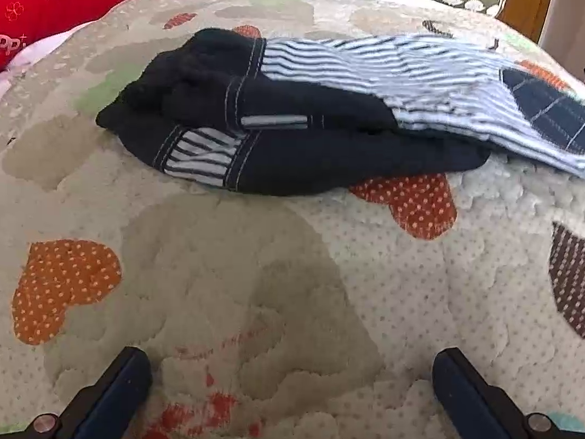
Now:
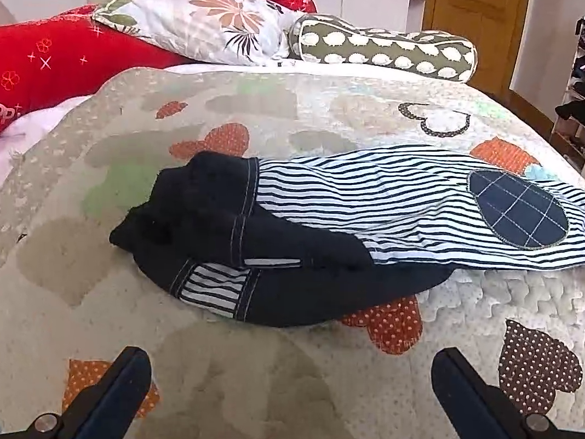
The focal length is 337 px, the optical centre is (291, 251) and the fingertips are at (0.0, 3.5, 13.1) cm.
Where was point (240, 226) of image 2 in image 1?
[238, 83]
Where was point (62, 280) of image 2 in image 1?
[42, 169]
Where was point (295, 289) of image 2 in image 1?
[301, 155]
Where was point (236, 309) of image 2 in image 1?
[227, 174]
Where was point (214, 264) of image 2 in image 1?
[206, 129]
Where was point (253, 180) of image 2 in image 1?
[258, 50]
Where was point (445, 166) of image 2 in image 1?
[475, 57]
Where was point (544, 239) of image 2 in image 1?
out of view
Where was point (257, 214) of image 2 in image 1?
[260, 79]
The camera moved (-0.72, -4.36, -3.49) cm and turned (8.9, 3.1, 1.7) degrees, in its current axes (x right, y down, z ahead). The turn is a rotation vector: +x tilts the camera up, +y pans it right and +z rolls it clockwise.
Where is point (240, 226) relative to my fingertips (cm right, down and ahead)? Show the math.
Same point in image 1: (238, 83)
Lens distortion: too large to triangulate
Depth ≈ 19.7 cm
Right of the camera = (x − centre x) × depth / focal length = (240 − 291) × 19.7 / 337 = -3.0 cm
Down from the camera = (y − centre y) × depth / focal length = (226 − 251) × 19.7 / 337 = -1.5 cm
Offset = (right, down, depth) − fingertips = (-3.0, -1.5, 19.7) − (0.0, 3.5, 13.1) = (-3.0, -5.0, 6.6) cm
Between the fingers? no
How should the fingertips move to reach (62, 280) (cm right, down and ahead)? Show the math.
Same point in image 1: (42, 169)
Lens distortion: too large to triangulate
Depth ≈ 20.7 cm
Right of the camera ≈ -17.0 cm
Down from the camera ≈ 2.1 cm
Offset = (right, down, depth) − fingertips = (-17.0, 2.1, 20.7) − (0.0, 3.5, 13.1) = (-17.0, -1.4, 7.6) cm
Between the fingers? no
